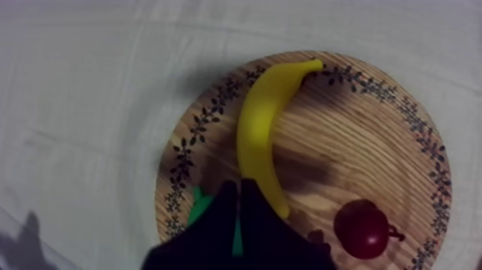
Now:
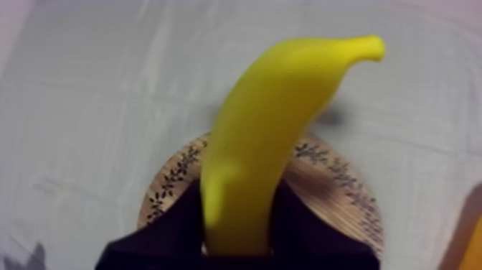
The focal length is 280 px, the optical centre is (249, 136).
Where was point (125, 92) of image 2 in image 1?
[140, 20]
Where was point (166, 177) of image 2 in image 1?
[196, 117]
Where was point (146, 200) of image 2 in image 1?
[169, 149]
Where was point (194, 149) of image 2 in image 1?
[233, 82]
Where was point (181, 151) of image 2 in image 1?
[216, 84]
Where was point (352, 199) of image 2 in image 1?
[420, 145]
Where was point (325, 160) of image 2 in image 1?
[392, 98]
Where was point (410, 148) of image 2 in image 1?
[470, 94]
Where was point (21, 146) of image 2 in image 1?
[8, 99]
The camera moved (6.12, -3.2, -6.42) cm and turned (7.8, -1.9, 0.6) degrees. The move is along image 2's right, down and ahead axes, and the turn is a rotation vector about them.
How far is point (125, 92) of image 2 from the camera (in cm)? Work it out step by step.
Same point in image 1: (140, 20)
Lens distortion: too large to triangulate
Depth ~ 38.6 cm
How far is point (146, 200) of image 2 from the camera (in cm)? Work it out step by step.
Same point in image 1: (169, 149)
Lens distortion: too large to triangulate
Depth ~ 34.0 cm
